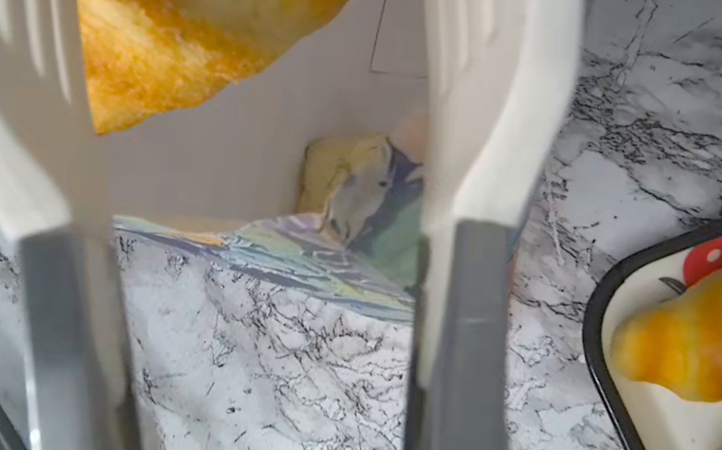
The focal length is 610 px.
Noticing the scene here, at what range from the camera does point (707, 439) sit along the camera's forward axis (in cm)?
31.1

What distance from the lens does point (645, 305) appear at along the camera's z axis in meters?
0.319

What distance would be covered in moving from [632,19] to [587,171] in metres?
0.087

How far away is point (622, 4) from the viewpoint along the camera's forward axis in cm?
36.1

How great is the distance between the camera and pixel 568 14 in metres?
0.065

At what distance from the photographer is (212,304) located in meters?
0.410

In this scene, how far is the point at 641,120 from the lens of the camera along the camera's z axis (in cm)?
34.7

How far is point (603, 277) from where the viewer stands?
0.324 m

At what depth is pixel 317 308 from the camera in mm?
385

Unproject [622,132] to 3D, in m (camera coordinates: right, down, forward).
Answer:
(0.140, -0.049, 0.349)

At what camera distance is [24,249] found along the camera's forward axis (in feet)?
0.198

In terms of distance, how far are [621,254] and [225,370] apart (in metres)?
0.244

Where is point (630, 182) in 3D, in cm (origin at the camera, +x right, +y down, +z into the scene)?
(14.0, -2.3, 34.4)

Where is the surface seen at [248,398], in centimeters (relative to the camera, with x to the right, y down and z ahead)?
(-7.5, 10.2, 39.0)
